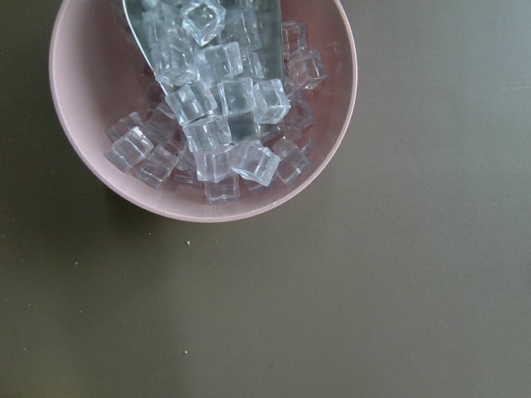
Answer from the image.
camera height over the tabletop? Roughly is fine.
Roughly 35 cm

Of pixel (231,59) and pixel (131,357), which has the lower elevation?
Pixel (131,357)

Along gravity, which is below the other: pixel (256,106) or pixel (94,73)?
Pixel (94,73)

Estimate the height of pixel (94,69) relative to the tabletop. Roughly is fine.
Roughly 6 cm

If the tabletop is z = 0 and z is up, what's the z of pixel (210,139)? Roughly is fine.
Roughly 8 cm

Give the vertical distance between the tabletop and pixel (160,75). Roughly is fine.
Roughly 9 cm

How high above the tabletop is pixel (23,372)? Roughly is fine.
Roughly 0 cm

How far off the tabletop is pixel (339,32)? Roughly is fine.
Roughly 9 cm

